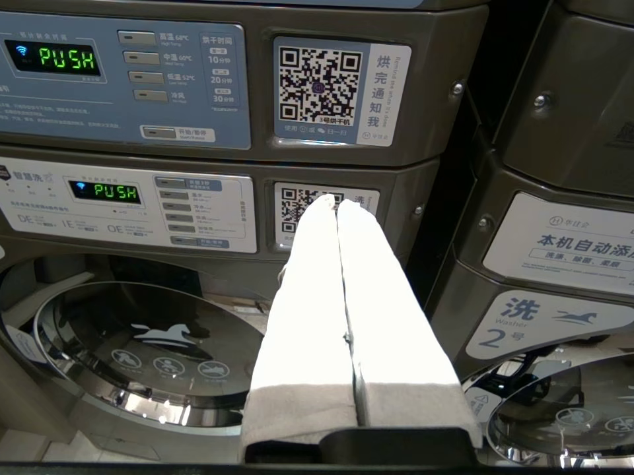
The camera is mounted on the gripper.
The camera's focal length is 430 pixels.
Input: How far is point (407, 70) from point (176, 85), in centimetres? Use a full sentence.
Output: The vector from point (407, 70) to point (176, 85) has a length of 17.5 cm.
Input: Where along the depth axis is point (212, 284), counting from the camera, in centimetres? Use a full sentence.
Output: In camera coordinates, point (212, 284) has a depth of 53.5 cm.
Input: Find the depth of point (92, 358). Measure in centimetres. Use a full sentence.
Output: The camera sees point (92, 358) at a depth of 71.4 cm.
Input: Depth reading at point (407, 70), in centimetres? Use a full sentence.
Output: From the look of it, point (407, 70) is 32.3 cm from the camera.
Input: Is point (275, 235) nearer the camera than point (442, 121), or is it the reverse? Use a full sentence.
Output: Of point (275, 235) and point (442, 121), the one in front from the camera's view is point (442, 121).
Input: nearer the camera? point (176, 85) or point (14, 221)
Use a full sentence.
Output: Between point (176, 85) and point (14, 221), the one closer to the camera is point (176, 85).
